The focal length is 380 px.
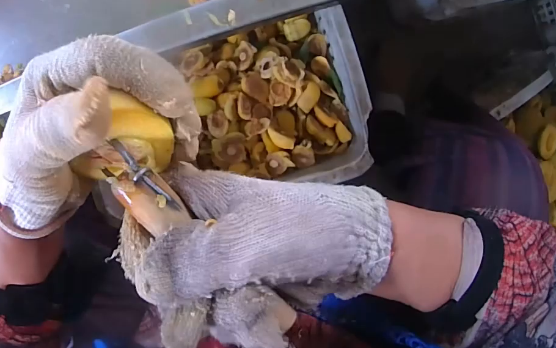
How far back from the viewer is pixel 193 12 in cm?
24.1

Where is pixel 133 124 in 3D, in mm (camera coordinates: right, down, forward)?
(-61, -21, 150)

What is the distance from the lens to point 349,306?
271mm

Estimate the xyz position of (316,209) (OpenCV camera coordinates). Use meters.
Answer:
(0.018, 0.016, 0.171)

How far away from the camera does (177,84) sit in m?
0.152

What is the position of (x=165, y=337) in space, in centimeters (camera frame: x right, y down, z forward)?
(-4.6, 7.6, 15.5)

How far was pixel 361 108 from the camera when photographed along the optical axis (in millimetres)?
424

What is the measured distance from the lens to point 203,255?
5.85 inches

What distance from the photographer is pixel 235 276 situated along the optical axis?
0.152m

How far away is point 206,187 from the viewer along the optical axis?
0.574ft

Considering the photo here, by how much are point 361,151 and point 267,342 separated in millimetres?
320

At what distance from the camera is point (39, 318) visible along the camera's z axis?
0.684ft

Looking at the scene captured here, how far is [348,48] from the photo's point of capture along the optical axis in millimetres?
408

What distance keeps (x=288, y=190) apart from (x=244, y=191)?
0.021m
